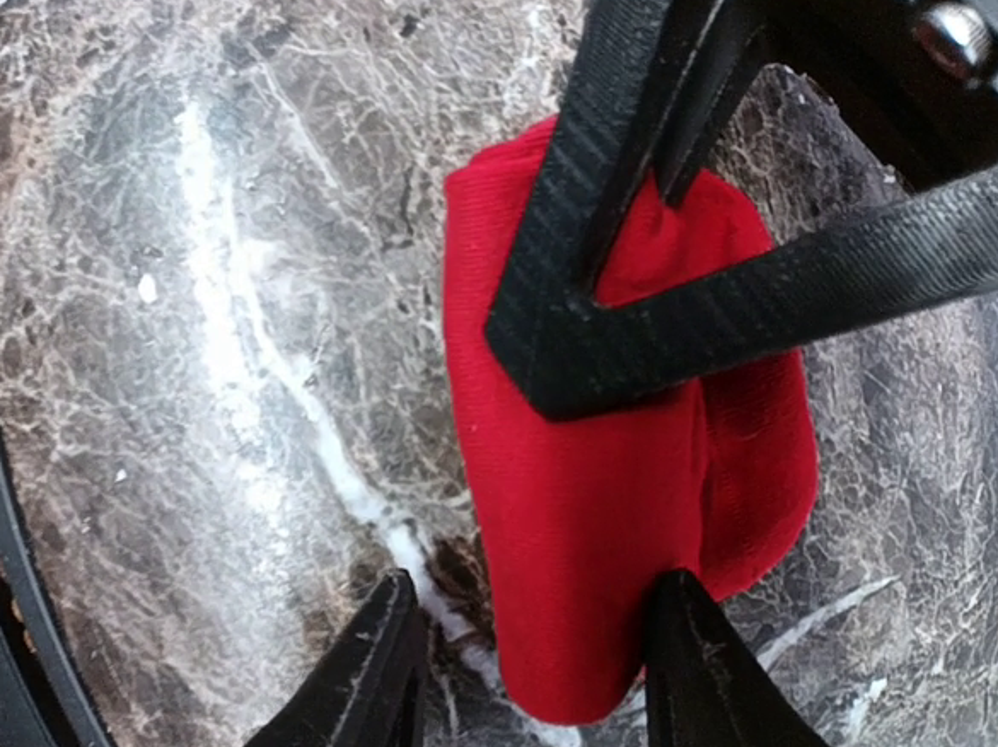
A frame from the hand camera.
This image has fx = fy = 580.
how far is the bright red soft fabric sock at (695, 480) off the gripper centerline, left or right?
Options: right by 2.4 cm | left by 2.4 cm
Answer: right by 2.4 cm
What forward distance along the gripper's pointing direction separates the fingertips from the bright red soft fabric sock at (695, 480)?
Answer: 1.6 cm.
